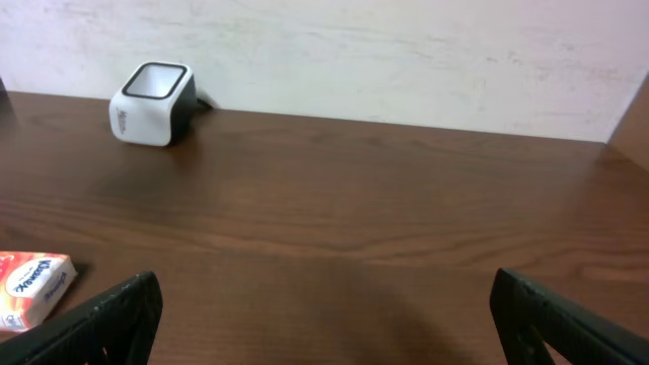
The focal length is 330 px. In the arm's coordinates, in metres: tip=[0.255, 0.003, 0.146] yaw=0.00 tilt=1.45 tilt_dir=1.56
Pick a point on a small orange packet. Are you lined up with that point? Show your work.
Small orange packet: pixel (37, 274)
Going straight down, the gripper lands: below the picture
Offset right in the picture ~ -0.203 m
Offset up in the picture ~ 0.104 m
Picture right, in the arm's axes = (cos(yaw), sin(yaw)) = (cos(0.00), sin(0.00)) = (1.000, 0.000)
Picture up, in the arm's axes = (-sin(yaw), cos(yaw)) = (0.000, 1.000)
Move = offset right * picture right + offset up * picture up = -0.203 * (1.000, 0.000) + 0.104 * (0.000, 1.000) = (-0.203, 0.104) m
Goal = tip + move = (0.255, 0.003) + (-0.203, 0.104) = (0.052, 0.107) m
Length of the move = sqrt((-0.203)**2 + 0.104**2) = 0.228 m
Lined up (within 0.02 m)? 0.228 >= 0.02, so no
